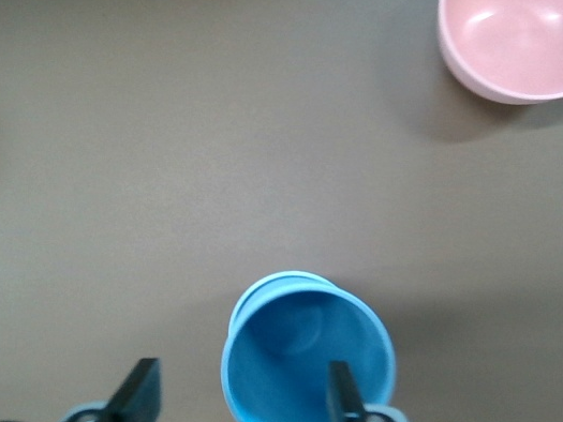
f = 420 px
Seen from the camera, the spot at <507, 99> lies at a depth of 30 centimetres.
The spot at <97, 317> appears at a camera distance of 37 centimetres.
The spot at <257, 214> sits 36 centimetres from the camera.
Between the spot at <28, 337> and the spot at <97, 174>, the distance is 16 centimetres.
